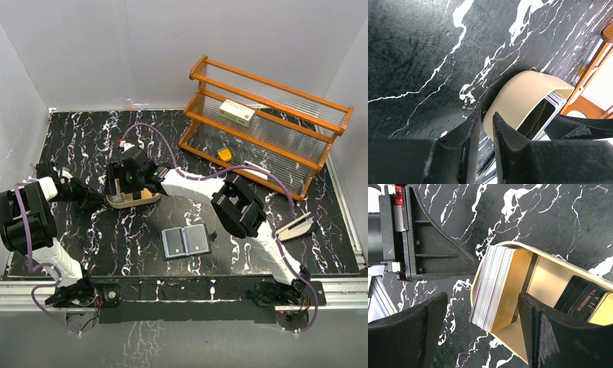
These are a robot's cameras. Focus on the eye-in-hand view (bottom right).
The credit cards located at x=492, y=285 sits 1.6 centimetres from the gripper's fingertips.
